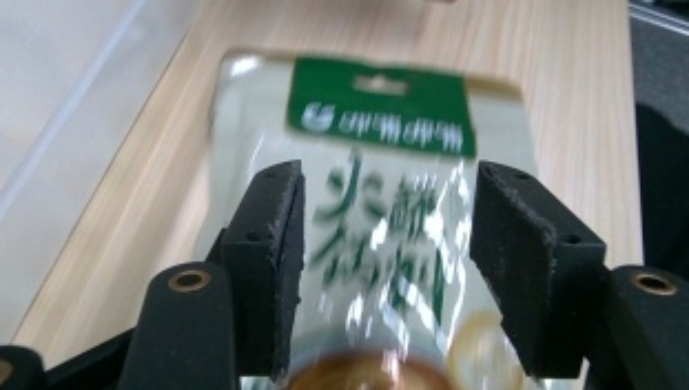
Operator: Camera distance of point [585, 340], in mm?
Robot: 75 millimetres.
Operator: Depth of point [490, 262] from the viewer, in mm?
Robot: 95 millimetres.
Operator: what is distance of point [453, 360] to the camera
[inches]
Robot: 5.9 inches.
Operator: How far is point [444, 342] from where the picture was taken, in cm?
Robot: 15.2 centimetres.
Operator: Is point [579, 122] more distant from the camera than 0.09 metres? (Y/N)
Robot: Y.
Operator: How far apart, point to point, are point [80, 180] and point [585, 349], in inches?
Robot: 5.7 inches.
